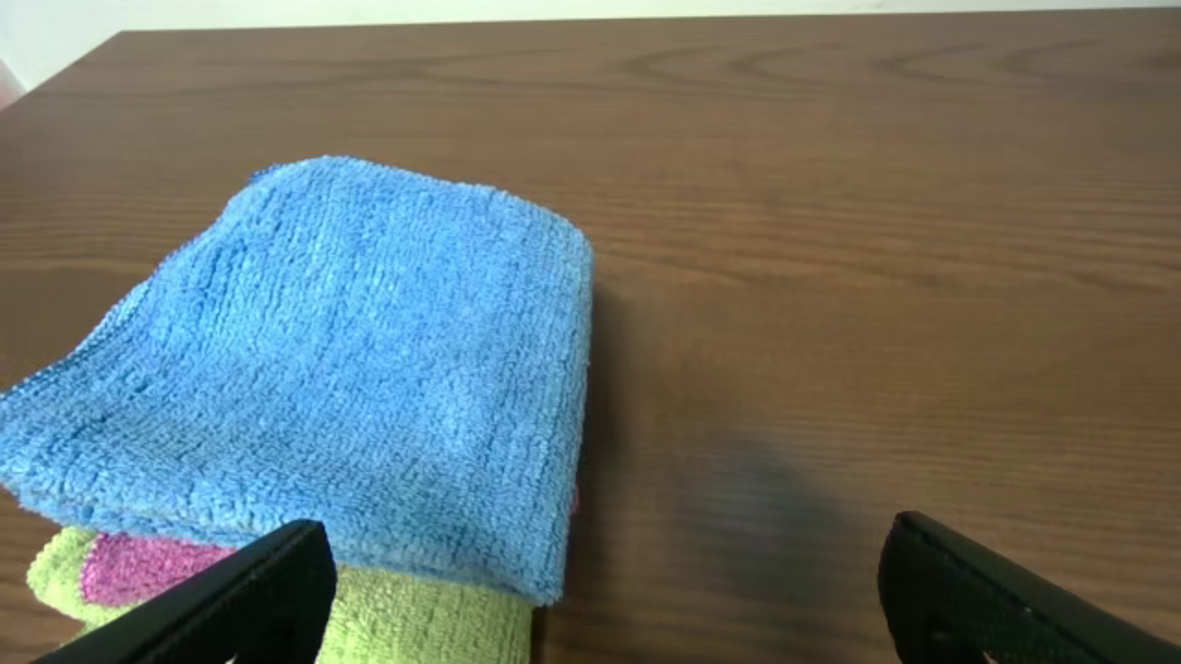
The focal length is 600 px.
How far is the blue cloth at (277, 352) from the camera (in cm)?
16.4
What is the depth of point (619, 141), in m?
0.408
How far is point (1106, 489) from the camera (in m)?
0.223
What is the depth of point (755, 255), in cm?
32.2
